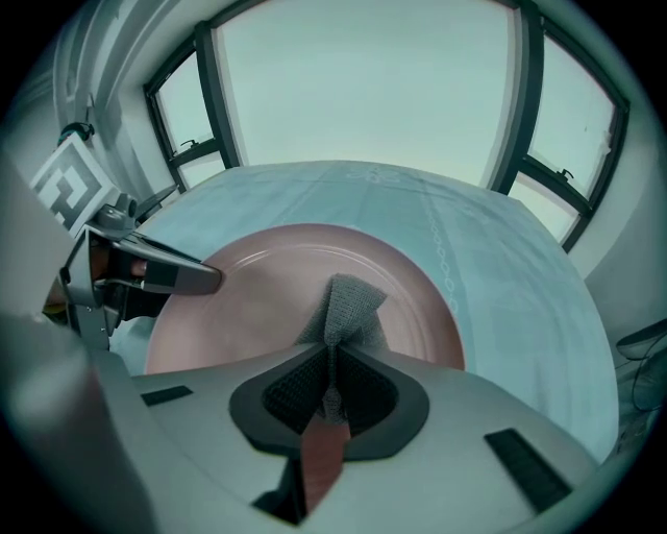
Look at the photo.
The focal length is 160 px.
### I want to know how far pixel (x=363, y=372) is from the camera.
0.073 m

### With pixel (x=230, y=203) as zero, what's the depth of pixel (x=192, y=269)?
-0.205 m

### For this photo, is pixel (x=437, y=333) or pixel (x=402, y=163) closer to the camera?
pixel (x=437, y=333)

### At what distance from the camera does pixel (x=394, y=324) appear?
0.126 m

